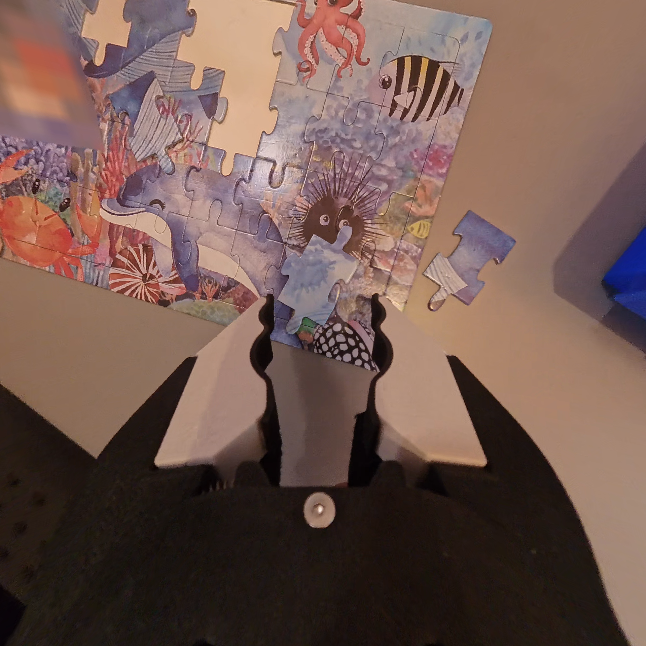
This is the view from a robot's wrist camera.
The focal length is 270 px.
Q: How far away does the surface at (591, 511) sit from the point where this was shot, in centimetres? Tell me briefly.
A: Estimated at 16.7 cm.
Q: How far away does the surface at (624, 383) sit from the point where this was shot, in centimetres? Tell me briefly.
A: Estimated at 16.2 cm.
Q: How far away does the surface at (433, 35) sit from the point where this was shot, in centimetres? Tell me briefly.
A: Estimated at 16.1 cm.
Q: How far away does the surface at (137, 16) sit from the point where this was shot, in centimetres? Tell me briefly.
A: Estimated at 17.4 cm.
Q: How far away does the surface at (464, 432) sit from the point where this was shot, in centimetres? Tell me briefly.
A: Estimated at 6.8 cm.
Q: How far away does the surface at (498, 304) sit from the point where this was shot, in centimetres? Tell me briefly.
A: Estimated at 16.5 cm.
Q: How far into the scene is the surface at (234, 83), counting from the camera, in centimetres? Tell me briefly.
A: Around 17.1 cm.
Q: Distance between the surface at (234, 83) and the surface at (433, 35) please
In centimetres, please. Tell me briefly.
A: About 12.3 cm apart.
